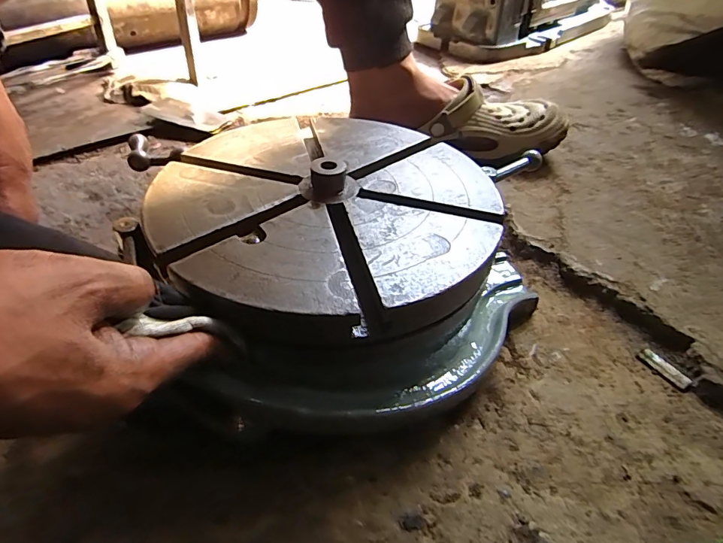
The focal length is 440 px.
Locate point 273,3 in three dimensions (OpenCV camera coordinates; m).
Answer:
(-0.289, -0.877, 1.431)

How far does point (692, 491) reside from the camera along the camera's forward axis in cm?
28.1

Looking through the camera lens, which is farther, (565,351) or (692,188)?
(692,188)

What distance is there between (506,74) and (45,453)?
3.093 feet

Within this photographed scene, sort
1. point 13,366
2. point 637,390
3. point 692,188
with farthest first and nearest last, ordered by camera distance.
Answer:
point 692,188 → point 637,390 → point 13,366

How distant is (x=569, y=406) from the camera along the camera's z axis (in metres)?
0.320

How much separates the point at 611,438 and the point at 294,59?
1.479 m

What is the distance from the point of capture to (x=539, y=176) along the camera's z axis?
536 mm

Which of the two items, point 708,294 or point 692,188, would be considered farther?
point 692,188

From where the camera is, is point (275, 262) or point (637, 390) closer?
point (275, 262)

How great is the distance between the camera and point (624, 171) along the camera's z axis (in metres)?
0.559

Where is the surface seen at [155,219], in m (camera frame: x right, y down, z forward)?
(-0.128, -0.032, 0.273)

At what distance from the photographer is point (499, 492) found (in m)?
0.273

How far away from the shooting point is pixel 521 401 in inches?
12.70

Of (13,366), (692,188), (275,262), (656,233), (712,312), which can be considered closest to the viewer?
(13,366)

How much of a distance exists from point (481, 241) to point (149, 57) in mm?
898

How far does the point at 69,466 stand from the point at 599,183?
58.2cm

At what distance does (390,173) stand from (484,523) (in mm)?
240

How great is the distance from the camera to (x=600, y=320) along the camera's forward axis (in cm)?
38.5

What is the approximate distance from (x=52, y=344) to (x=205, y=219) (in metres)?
0.142

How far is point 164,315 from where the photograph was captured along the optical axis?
221 millimetres

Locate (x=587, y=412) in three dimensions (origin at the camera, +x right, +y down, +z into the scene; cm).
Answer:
(16.4, 10.3, 31.8)

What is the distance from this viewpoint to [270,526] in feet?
0.830
